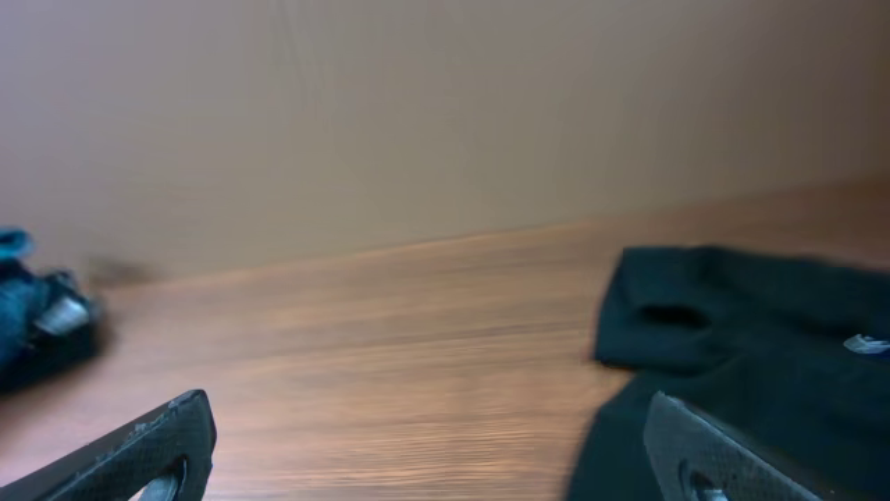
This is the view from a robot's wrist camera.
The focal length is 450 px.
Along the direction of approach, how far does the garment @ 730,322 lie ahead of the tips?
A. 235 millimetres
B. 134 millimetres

A

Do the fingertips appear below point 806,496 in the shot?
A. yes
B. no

B

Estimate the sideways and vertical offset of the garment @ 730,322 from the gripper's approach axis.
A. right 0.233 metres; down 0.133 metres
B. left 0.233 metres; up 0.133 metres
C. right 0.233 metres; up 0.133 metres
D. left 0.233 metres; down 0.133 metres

A

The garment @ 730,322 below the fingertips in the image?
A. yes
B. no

B

